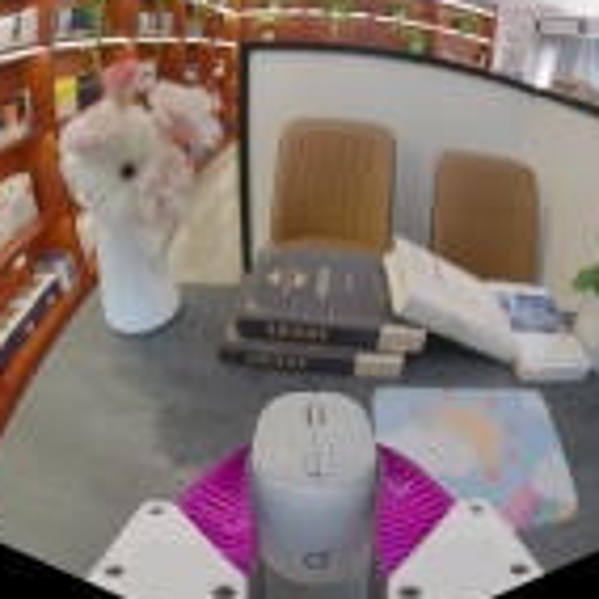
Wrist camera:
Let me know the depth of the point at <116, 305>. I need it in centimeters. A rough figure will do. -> 50 centimeters
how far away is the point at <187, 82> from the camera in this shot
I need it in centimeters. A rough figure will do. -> 297 centimeters
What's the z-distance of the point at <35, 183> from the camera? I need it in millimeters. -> 1441 millimeters
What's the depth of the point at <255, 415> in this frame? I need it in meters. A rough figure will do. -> 0.41 meters
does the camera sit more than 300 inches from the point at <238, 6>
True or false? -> false
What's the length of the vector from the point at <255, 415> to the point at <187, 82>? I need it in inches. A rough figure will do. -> 139 inches
